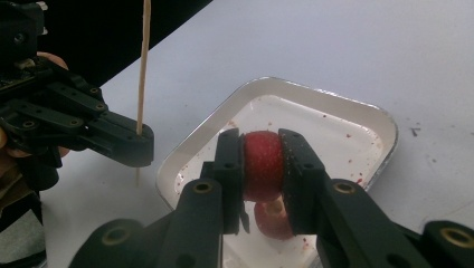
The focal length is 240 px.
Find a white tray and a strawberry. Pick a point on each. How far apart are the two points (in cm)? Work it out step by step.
White tray: pixel (349, 131), depth ≈ 18.5 cm
Strawberry: pixel (262, 143), depth ≈ 9.3 cm
Offset in the image plane ≈ 7.6 cm
Depth offset = 18.5 - 9.3 = 9.2 cm
Distance = √(offset in the image plane² + depth offset²) = √(7.6² + 9.2²) = 11.9 cm
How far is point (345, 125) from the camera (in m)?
0.190
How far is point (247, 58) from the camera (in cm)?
32.0
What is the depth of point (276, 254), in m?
0.149
